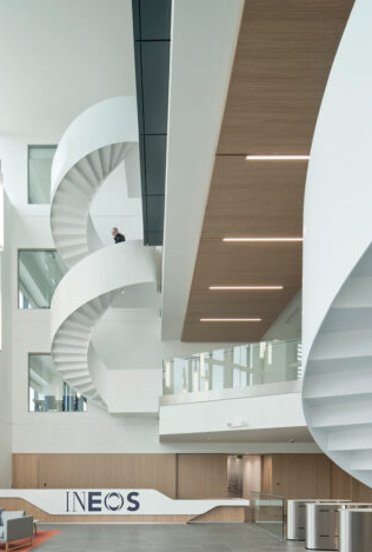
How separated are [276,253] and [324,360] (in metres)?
8.78

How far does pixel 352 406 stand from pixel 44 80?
16.4 meters

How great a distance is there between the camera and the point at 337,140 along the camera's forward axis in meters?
4.81

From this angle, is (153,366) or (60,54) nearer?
(60,54)

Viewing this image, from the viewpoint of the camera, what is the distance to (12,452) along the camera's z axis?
24.2 meters

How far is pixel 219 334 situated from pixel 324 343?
17.9 m

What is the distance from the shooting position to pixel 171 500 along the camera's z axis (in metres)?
21.6

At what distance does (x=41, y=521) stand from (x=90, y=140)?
9948mm

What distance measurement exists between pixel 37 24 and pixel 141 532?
10851mm

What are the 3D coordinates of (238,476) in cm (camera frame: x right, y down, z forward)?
(186, 713, 3227)

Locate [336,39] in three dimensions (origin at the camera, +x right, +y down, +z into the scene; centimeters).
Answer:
(124, -196, 738)

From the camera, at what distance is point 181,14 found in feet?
23.6

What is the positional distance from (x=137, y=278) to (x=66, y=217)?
2.34m

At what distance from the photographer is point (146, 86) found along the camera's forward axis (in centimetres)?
1008

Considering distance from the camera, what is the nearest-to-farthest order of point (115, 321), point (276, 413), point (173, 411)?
point (276, 413) < point (173, 411) < point (115, 321)

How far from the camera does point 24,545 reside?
51.2 ft

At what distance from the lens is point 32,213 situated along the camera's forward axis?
25.3 metres

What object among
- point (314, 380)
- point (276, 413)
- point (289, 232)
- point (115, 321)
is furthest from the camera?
point (115, 321)

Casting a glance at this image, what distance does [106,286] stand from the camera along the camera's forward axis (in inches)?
770

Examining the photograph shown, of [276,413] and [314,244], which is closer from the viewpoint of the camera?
[314,244]

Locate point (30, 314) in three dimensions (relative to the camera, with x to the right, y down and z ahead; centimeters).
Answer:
(-435, 108, 2493)

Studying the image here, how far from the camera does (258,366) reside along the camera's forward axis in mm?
18221

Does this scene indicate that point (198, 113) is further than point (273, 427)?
No
